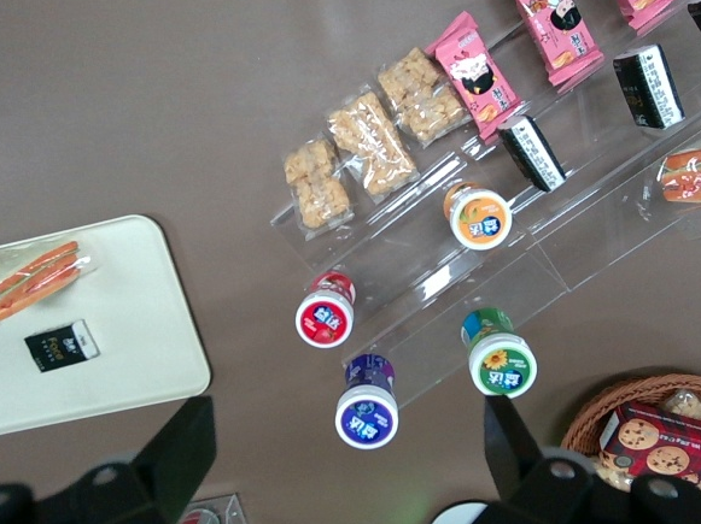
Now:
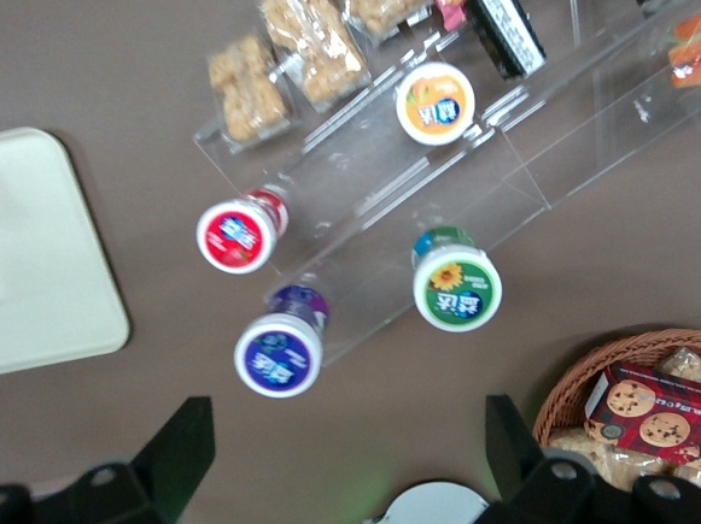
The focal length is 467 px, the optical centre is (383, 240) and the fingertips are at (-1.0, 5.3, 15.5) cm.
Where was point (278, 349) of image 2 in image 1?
[367, 414]
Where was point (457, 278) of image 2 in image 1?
[503, 360]
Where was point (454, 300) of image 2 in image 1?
[501, 376]
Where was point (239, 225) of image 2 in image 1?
[328, 312]
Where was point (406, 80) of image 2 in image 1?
[457, 200]
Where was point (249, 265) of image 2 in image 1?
[334, 341]
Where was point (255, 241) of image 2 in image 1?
[339, 323]
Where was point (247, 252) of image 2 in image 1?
[333, 331]
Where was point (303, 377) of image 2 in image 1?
[386, 433]
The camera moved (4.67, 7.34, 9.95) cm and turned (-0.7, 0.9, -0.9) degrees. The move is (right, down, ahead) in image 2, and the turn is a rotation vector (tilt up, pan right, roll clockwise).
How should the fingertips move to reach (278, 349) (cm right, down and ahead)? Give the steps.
In image 1: (367, 414)
Lens distortion: small
Without the rotation = (367, 414) rotated by (0.7, -0.9, 0.9) degrees = (357, 407)
Parallax in x = 357 − 278 = 79 px
Pixels from centre = 357 − 383 = -26 px
Depth = (focal length × move right − pixels from centre × move ahead) ÷ parallax = (467 × 4.67 − (-26) × 9.95) ÷ 79 = (2180.89 − (-258.7)) ÷ 79 = 2439.59 ÷ 79 = 30.9 cm
Right of the camera = (x − centre x) × depth ÷ focal length = (278 − 383) × 30.9 ÷ 467 = -6.9 cm
Down from the camera = (y − centre y) × depth ÷ focal length = (349 − 240) × 30.9 ÷ 467 = 7.2 cm
From the fingertips = (right, down, depth) − fingertips = (-6.9, 7.2, 30.9) − (-1.0, 5.3, 15.5) = (-5.9, 1.9, 15.4) cm
Would the fingertips close on that exact spot? no
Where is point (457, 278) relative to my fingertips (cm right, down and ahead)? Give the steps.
In image 1: (503, 360)
Lens distortion: small
Without the rotation = (503, 360) rotated by (0.7, -0.9, 0.9) degrees = (493, 355)
Parallax in y = 355 − 278 = 77 px
Pixels from centre = 355 − 240 = 115 px
Depth = (focal length × move down − pixels from centre × move ahead) ÷ parallax = (467 × 7.34 − 115 × 9.95) ÷ 77 = (3427.78 − 1144.25) ÷ 77 = 2283.53 ÷ 77 = 29.7 cm
Right of the camera = (x − centre x) × depth ÷ focal length = (457 − 383) × 29.7 ÷ 467 = 4.7 cm
Down from the camera = (y − centre y) × depth ÷ focal length = (278 − 240) × 29.7 ÷ 467 = 2.4 cm
From the fingertips = (right, down, depth) − fingertips = (4.7, 2.4, 29.7) − (-1.0, 5.3, 15.5) = (5.7, -2.9, 14.2) cm
Would the fingertips close on that exact spot? no
